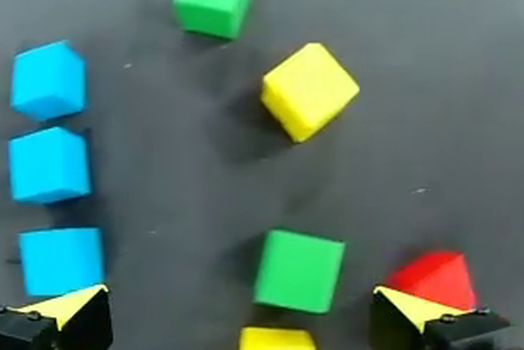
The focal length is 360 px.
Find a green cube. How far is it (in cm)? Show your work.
Location: (298, 268)
Edges: (259, 264), (337, 280)
Size in pixels = √((337 − 259)² + (280 − 264)²) = 80 px
Physical size ≈ 3.3 cm
Depth = focal length × physical size ÷ size in pixels = 360 × 3.3 ÷ 80 = 14.8 cm
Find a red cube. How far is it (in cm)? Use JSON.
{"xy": [434, 275], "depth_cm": 13.7}
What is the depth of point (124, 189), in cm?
17.9
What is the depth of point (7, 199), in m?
0.181
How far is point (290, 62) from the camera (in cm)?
15.6
